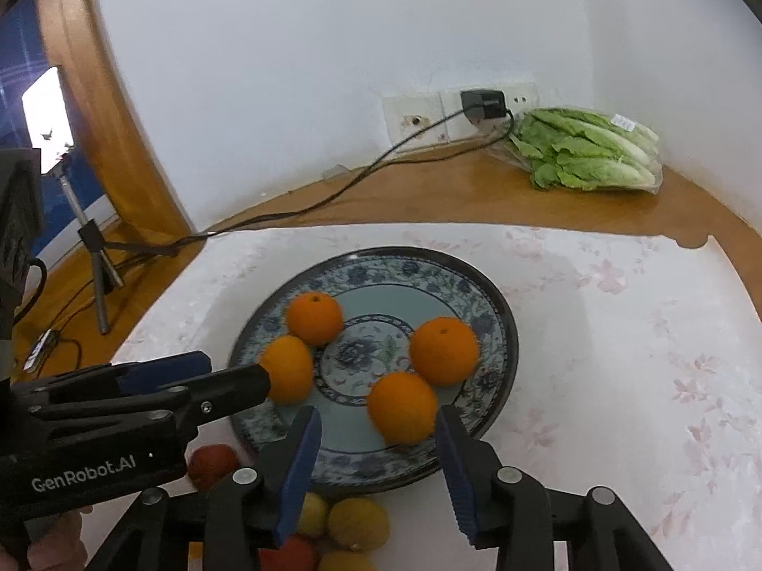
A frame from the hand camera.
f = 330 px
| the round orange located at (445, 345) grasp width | 1.3 inches. |
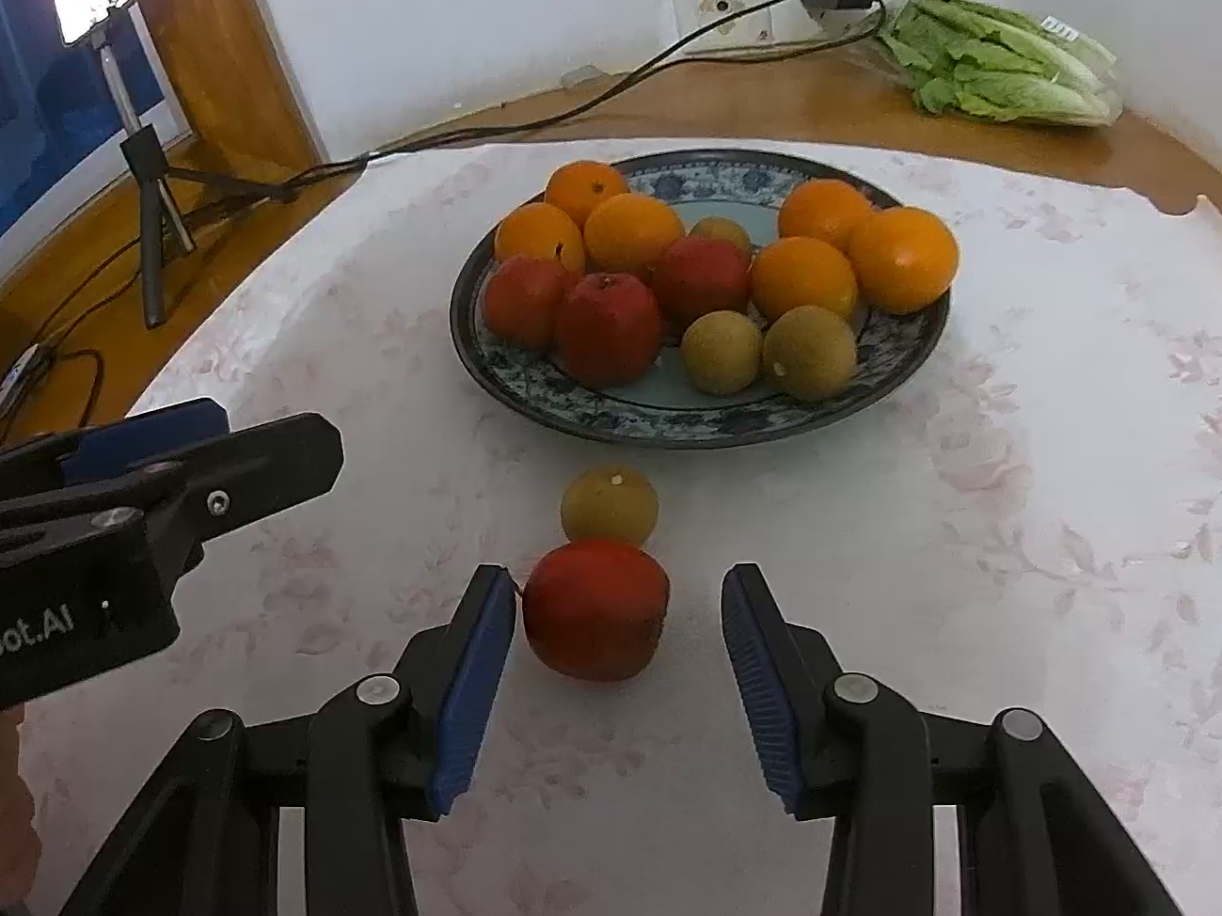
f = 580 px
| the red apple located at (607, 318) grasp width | 1.2 inches. |
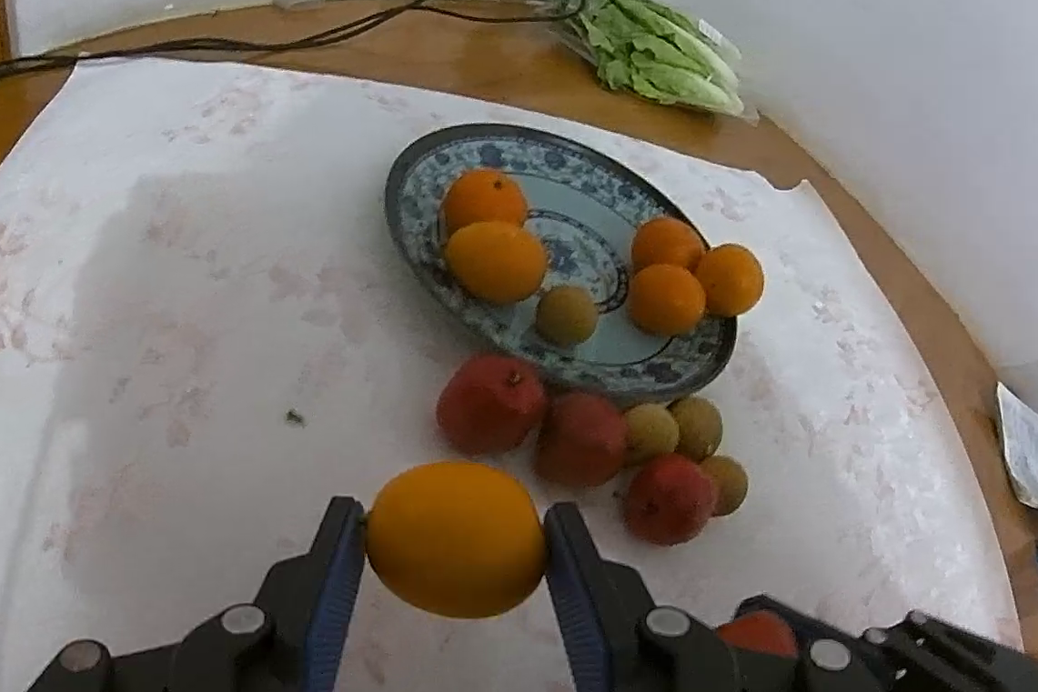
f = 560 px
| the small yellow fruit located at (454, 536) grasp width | 1.4 inches. |
